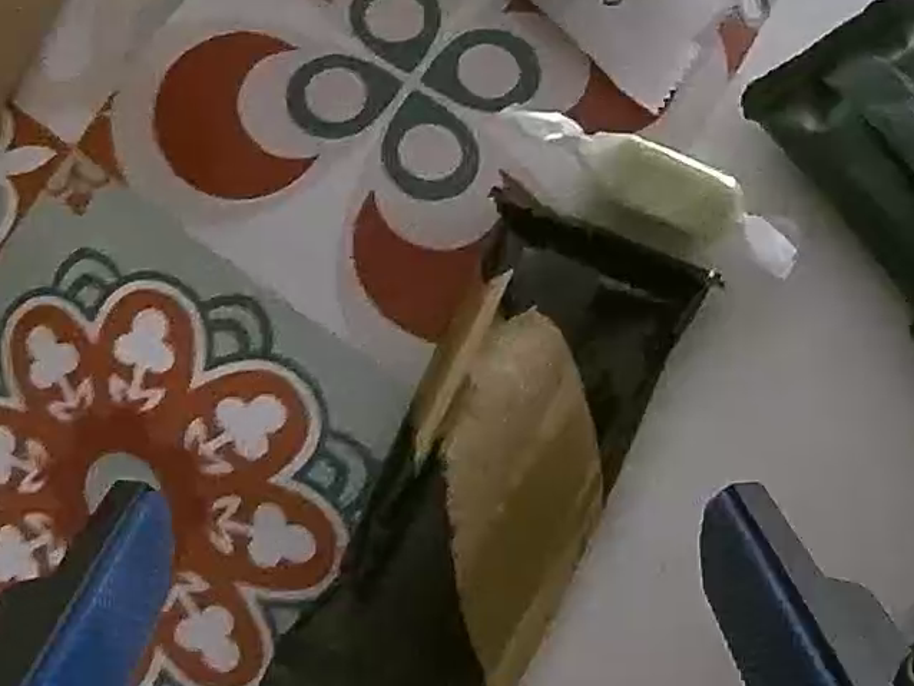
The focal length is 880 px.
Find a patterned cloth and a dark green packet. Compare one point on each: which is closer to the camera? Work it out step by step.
Patterned cloth: pixel (204, 259), depth: about 15.3 cm
Dark green packet: pixel (483, 511), depth: about 13.0 cm
Comparison: 13.0 < 15.3
Answer: dark green packet
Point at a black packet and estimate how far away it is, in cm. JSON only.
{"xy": [888, 112], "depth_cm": 13.9}
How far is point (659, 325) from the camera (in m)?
0.137
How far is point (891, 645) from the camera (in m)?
0.076
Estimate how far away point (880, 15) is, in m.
0.143
